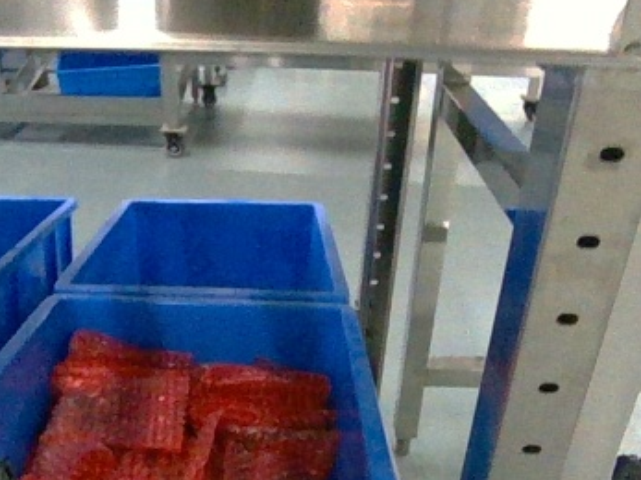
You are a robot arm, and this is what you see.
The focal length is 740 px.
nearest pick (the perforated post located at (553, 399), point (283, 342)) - the perforated post located at (553, 399)
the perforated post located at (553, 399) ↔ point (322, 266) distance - 603 millimetres
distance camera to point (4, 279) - 915 millimetres
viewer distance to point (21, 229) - 1274 millimetres
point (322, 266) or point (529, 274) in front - point (529, 274)
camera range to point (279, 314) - 841 millimetres
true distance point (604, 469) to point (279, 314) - 401 millimetres
